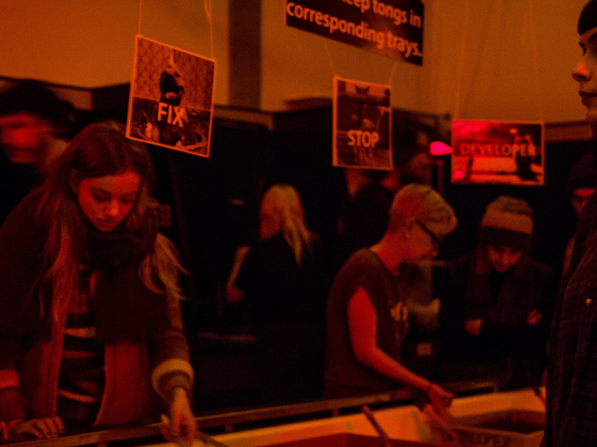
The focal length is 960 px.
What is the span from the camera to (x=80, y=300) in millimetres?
2225

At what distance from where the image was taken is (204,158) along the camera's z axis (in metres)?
2.93

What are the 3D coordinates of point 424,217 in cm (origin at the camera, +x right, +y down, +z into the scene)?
(41, -2, 317)

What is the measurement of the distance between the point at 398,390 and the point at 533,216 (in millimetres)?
1102

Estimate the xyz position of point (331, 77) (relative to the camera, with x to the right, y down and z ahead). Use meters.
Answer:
(0.18, -0.81, 5.38)

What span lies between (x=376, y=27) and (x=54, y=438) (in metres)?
1.26

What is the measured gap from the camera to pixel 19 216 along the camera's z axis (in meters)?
2.19

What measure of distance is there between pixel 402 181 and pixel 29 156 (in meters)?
1.39

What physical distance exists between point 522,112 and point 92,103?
3.34m

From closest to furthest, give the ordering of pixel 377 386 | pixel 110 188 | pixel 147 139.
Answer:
pixel 147 139
pixel 110 188
pixel 377 386

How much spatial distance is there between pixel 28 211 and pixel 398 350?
52.7 inches

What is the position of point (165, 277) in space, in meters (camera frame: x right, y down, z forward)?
(-0.33, 0.13, 2.40)

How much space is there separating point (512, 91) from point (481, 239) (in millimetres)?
2344

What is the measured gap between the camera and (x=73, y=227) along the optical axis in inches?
88.4

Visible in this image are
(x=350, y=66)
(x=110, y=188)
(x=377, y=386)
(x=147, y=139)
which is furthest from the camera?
(x=350, y=66)

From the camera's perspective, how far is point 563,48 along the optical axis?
17.5 ft

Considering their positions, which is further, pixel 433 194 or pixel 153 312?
pixel 433 194

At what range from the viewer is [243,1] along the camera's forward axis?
5044mm

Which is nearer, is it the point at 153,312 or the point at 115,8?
the point at 153,312

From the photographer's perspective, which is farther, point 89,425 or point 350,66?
point 350,66

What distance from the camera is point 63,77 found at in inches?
176

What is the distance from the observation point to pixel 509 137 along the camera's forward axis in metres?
2.96

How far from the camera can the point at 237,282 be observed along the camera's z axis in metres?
3.40
